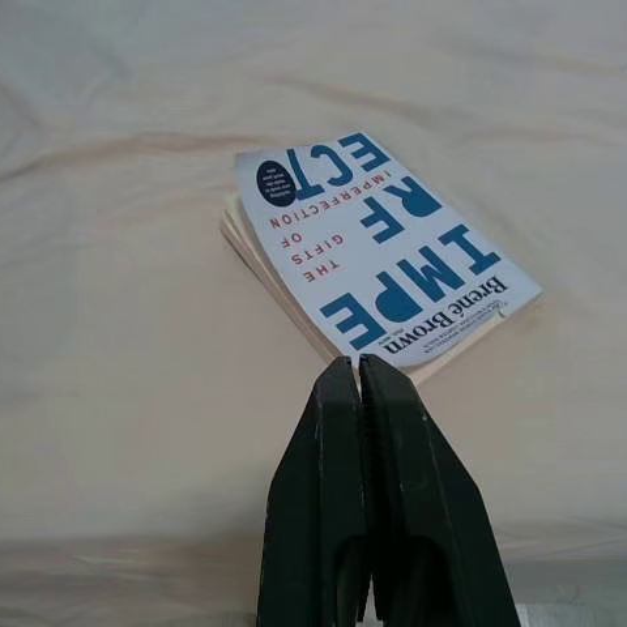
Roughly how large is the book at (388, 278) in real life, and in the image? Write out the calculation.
Actual size ~ 19.6 cm
Opposite edges: (249, 153), (464, 347)
Apparent size = sqrt((464 - 249)**2 + (347 - 153)**2) = 290 px
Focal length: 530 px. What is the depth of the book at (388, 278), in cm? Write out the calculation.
Distance = focal length * actual size / apparent size = 530 * 19.6 / 290 = 35.8 cm
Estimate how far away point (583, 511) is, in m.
0.296
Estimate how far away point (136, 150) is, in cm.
47.9
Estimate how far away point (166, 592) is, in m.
0.371
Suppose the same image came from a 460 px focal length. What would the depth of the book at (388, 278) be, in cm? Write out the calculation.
Distance = focal length * actual size / apparent size = 460 * 19.6 / 290 = 31.1 cm
